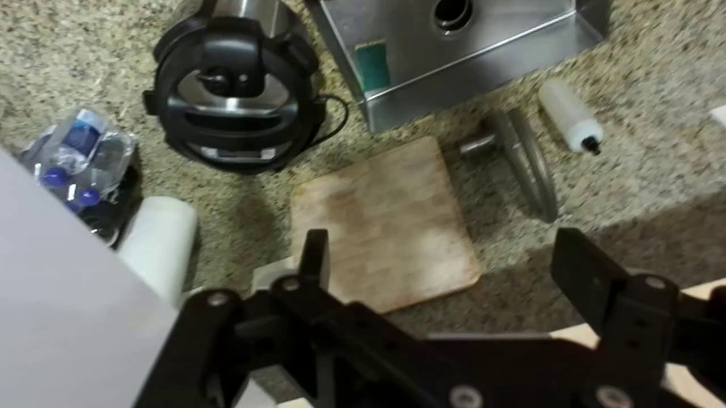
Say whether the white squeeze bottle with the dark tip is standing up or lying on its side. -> It is lying on its side.
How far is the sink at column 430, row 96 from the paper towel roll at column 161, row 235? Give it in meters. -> 0.708 m
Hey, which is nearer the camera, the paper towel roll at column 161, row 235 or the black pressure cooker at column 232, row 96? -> the black pressure cooker
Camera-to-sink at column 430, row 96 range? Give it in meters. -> 0.981 m
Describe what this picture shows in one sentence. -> A black gripper reaches over a speckled kitchen counter with a cutting board, a black and silver pressure cooker, a metal sink, a white roll, plastic bottles and a white squeeze bottle.
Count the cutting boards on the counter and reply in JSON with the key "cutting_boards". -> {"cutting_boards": 1}
